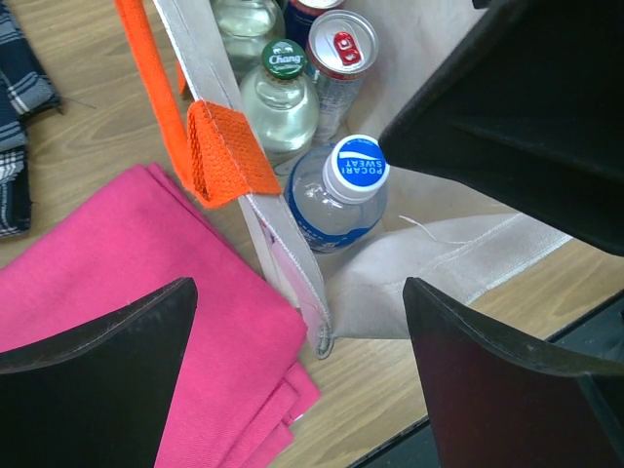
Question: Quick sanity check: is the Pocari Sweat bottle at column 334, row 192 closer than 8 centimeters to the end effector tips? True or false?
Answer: True.

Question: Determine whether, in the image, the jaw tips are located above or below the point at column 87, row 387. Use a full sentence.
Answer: The jaw tips appear above the point at column 87, row 387 in the image.

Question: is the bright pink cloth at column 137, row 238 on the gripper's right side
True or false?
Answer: False.

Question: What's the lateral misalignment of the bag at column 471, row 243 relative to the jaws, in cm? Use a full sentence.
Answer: The left/right gap between the gripper fingers and the bag at column 471, row 243 measures 8 centimeters to the right.

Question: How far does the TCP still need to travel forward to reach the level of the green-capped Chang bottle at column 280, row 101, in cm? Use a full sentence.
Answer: Counting only the direction the gripper points, the green-capped Chang bottle at column 280, row 101 is ahead of the jaw tips by 15 centimeters.

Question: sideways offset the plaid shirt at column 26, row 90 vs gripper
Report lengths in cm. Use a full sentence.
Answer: The lateral shift required before the jaws line up with the plaid shirt at column 26, row 90 is 25 centimeters to the left.

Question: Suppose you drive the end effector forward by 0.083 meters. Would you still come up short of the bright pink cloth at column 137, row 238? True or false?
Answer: True.

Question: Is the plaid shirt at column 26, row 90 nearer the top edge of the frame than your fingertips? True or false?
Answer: True.

